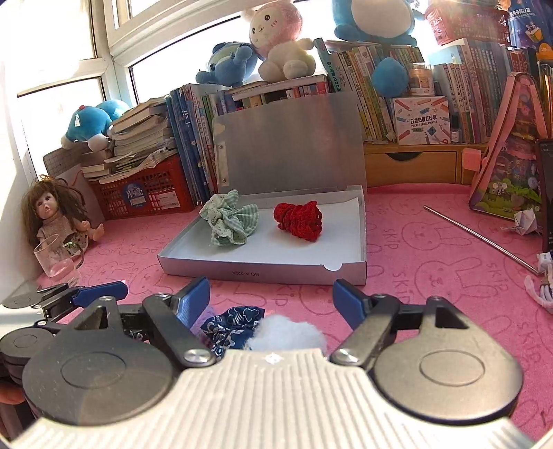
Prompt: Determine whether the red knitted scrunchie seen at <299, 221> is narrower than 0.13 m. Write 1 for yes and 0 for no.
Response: 1

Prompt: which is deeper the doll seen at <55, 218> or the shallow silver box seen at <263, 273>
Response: The doll lies farther out.

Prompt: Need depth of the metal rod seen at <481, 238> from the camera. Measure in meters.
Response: About 0.279 m from the camera.

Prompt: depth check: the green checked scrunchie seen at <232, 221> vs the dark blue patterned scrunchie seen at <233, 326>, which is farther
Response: It would be the green checked scrunchie.

